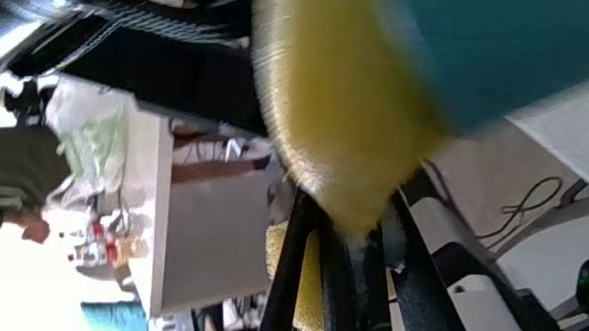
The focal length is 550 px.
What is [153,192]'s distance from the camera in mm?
1433

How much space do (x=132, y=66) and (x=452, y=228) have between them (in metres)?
0.314

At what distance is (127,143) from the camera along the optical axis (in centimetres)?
159.4

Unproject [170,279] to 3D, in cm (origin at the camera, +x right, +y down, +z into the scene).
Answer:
(-40.6, 37.0, 177.1)

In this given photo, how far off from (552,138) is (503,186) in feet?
3.931

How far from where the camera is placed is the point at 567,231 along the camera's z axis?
1082mm

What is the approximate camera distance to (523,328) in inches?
18.65

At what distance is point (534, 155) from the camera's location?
4.693 feet

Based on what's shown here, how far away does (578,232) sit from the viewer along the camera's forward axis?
106.1cm

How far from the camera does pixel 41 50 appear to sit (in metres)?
0.213

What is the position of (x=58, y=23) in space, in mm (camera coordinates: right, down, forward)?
(-82, -49, 193)

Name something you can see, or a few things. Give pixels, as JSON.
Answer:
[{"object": "sponge", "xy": [335, 94]}]

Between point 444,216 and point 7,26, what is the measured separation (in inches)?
16.41

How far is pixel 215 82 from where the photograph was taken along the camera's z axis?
0.454 metres
